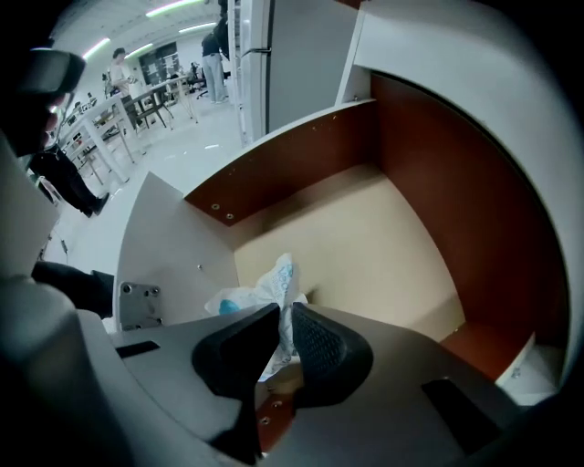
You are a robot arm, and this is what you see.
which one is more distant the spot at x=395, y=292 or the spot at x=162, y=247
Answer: The spot at x=395, y=292 is farther.
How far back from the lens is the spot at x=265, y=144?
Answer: Depth: 13.4 centimetres.
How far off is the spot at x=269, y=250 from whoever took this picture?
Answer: It's 19.9 centimetres away.
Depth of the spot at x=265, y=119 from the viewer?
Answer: I'd say 40.2 centimetres.
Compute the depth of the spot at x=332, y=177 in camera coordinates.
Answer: The camera is 20.2 centimetres from the spot at x=332, y=177.
